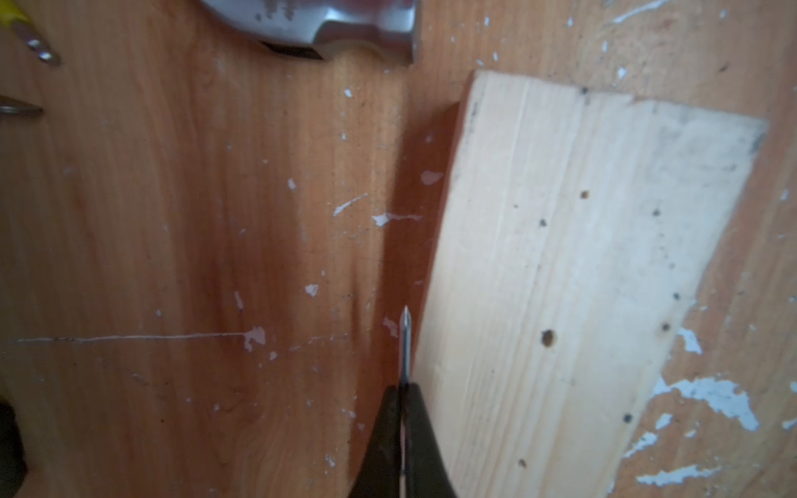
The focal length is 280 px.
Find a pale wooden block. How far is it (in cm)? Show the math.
Position in the image: (585, 274)
Opposite edges: (430, 275), (681, 321)
Size in the image = √((681 - 430)² + (321 - 275)²) = 255 px
Actual size ≈ 7.8 cm
Distance from the camera = focal length · actual size / size in the image = 280 · 7.8 / 255 = 8.6 cm
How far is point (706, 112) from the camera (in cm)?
7.4
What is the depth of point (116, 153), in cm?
14.3
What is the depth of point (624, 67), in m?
0.11
